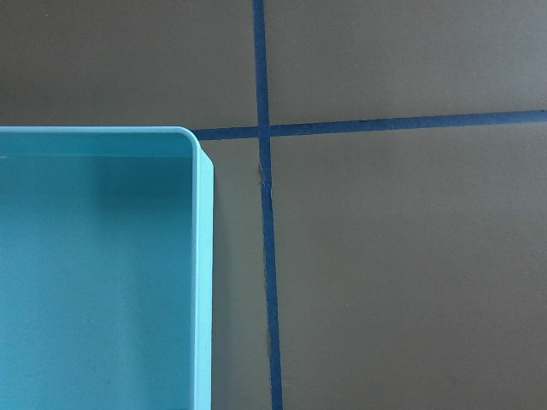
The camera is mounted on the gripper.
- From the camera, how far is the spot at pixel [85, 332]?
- 14.4 inches
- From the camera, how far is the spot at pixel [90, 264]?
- 14.4 inches
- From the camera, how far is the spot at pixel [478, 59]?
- 14.0 inches
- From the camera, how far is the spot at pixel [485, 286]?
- 14.1 inches
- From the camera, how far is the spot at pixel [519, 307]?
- 14.1 inches
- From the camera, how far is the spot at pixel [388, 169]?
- 14.1 inches
